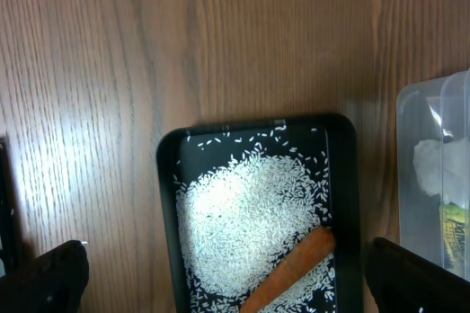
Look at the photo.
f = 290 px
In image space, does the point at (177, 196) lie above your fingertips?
Yes.
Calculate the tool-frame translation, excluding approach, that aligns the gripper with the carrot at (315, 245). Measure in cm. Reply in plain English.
Aligning the claw with the carrot at (315, 245) in the gripper frame takes 10 cm right and 15 cm down.
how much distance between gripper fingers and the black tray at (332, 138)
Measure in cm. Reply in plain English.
The black tray at (332, 138) lies roughly 25 cm from the fingertips.
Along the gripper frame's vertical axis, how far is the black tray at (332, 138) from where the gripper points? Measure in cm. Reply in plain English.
The TCP, moving up or down in the gripper's own frame to center on the black tray at (332, 138), needs to go 5 cm down.
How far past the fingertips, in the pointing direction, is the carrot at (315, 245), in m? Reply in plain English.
Only counting the approach direction, the carrot at (315, 245) is forward of the fingertip plane by 0.16 m.
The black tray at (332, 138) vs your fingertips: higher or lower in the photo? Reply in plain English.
In the photo, the black tray at (332, 138) appears higher than the fingertips.
